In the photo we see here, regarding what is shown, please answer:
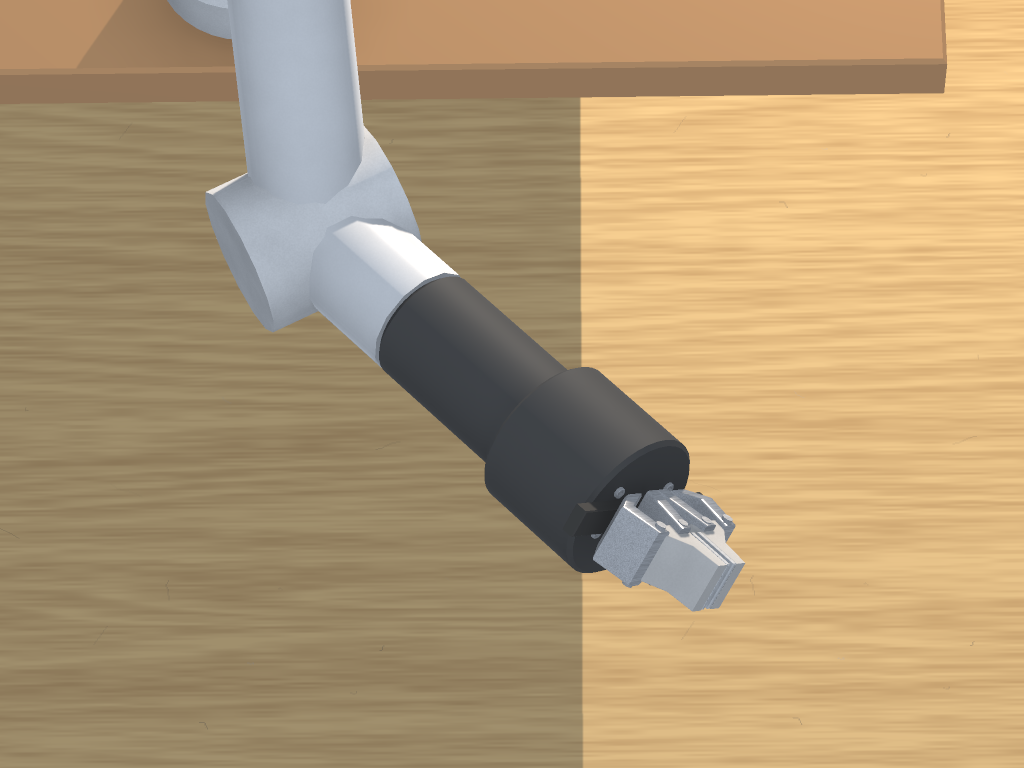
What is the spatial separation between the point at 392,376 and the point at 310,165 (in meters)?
0.095

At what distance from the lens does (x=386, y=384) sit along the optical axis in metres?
2.830

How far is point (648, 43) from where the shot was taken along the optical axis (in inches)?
84.03

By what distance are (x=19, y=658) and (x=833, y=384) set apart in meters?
0.527

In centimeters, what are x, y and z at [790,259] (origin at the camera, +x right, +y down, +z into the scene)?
(17.5, -7.8, 286.4)

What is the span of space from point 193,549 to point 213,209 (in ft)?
2.826

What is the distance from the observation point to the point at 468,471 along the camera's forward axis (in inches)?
110.27

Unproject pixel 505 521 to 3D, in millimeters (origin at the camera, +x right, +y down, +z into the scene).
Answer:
(-4, 84, 2784)

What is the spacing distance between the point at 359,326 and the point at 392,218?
51mm

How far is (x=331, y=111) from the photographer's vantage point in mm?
1901

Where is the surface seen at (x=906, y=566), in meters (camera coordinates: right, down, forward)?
(0.238, 0.110, 2.763)

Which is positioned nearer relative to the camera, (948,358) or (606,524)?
(606,524)

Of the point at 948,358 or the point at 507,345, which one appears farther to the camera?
the point at 948,358

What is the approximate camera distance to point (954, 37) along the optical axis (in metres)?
2.936

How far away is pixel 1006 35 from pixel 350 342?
1.547ft

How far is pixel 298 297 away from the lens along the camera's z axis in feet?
6.306

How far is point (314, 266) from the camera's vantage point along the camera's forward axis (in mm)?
1915

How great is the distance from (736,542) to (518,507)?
932mm

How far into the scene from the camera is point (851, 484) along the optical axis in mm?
2789

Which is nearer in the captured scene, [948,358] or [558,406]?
[558,406]

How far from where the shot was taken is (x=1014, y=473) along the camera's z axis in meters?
2.790
